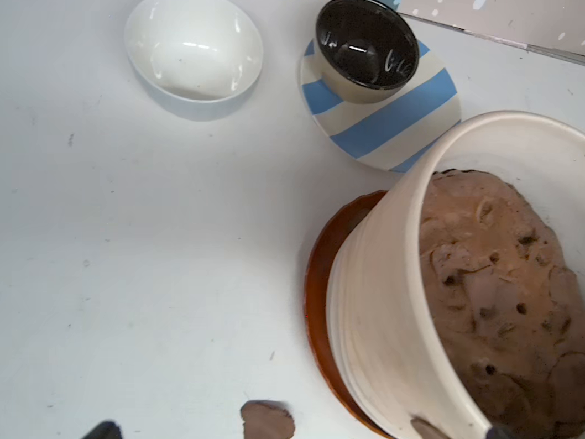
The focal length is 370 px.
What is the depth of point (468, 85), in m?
0.491
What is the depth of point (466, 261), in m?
0.263
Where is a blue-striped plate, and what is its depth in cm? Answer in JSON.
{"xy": [387, 131], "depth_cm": 42.5}
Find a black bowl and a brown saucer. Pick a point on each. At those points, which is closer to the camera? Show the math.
Black bowl: at (365, 39), depth ≈ 41.4 cm
Brown saucer: at (321, 272), depth ≈ 33.5 cm
Comparison: 33.5 < 41.4
Closer: brown saucer
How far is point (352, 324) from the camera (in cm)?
24.8
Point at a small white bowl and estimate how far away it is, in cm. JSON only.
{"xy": [192, 39], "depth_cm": 36.7}
